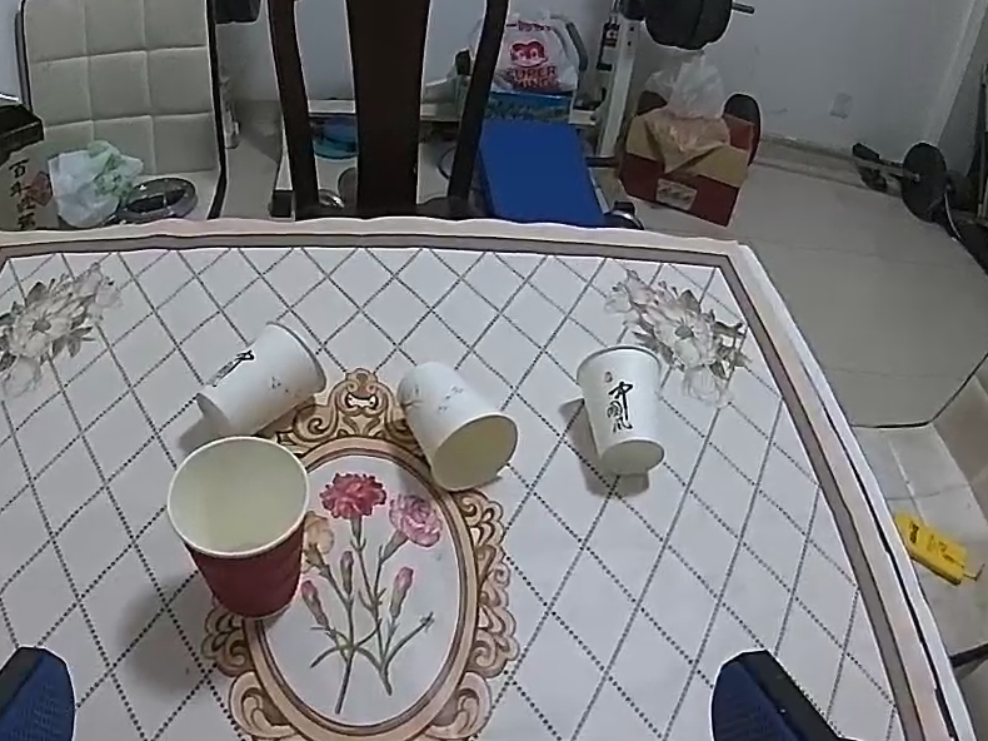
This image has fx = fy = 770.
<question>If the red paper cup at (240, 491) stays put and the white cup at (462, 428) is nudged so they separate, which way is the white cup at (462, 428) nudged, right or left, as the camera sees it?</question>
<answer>right</answer>
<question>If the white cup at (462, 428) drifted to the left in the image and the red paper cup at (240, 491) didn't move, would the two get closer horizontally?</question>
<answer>yes</answer>
